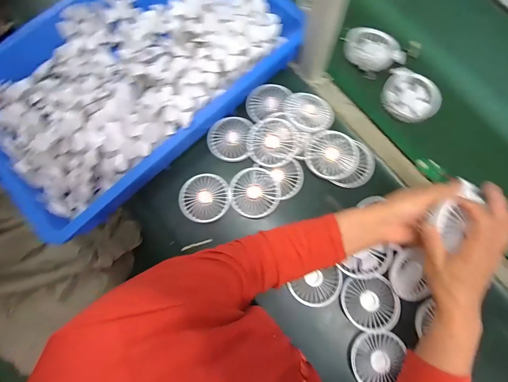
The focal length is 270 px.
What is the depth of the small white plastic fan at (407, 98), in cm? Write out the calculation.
Edges: (384, 84), (437, 111)
Physical size ≈ 11.5 cm
Size in pixels = √((437 − 384)² + (111 − 84)²) = 59 px
Depth = focal length × physical size ÷ size in pixels = 270 × 11.5 ÷ 59 = 52.6 cm
